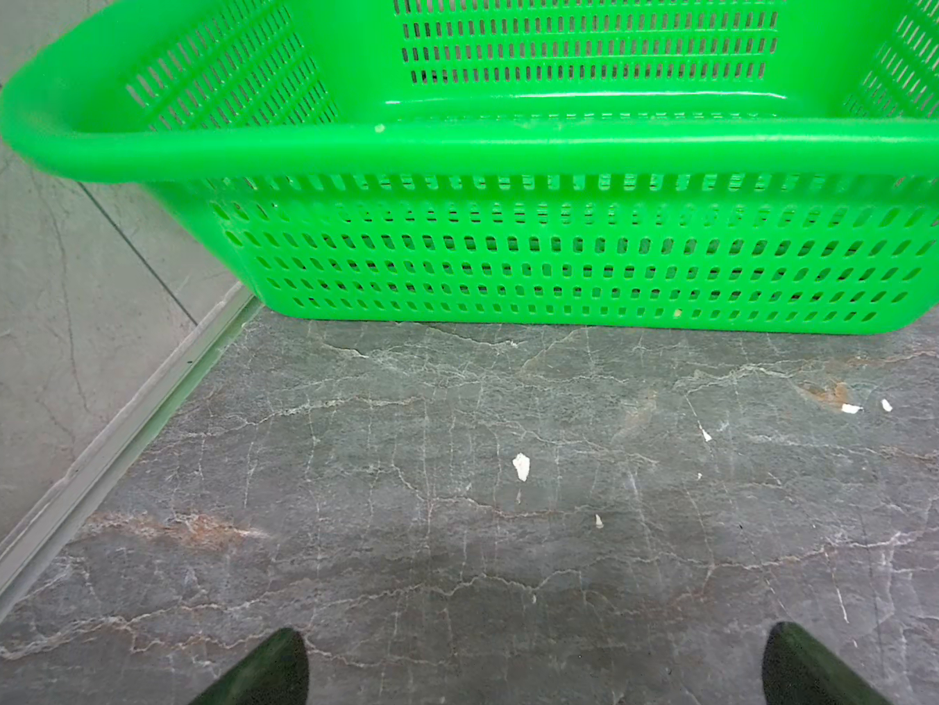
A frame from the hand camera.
Point to the green perforated plastic basket. If something is missing from the image, reply n/a.
(590,144)
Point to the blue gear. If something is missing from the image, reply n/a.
n/a
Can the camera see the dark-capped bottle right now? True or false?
False.
